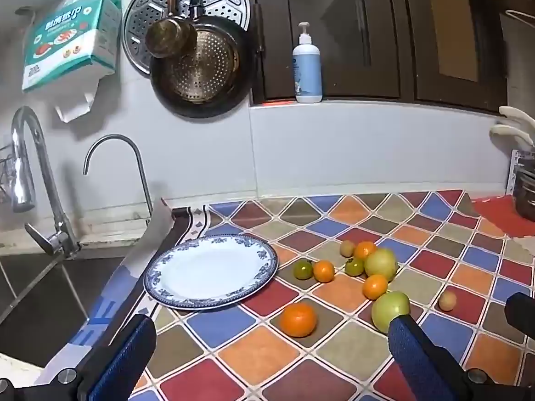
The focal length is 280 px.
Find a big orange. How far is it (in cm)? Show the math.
Position in the image: (299, 319)
Opposite edges: (278, 320), (317, 320)
Apparent size = 317 - 278 = 39 px
True size ≈ 4.4 cm
Depth = focal length · true size / apparent size = 280 · 4.4 / 39 = 31.6 cm
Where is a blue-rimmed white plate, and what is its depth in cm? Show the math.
Position in the image: (215, 271)
Opposite edges: (144, 286), (277, 258)
Apparent size = √((277 - 144)² + (286 - 258)²) = 136 px
True size ≈ 21.8 cm
Depth = focal length · true size / apparent size = 280 · 21.8 / 136 = 44.9 cm
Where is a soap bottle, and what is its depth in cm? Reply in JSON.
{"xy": [306, 55], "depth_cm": 50.5}
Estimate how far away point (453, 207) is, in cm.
59.1
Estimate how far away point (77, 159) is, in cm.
59.1
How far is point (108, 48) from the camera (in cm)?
42.2
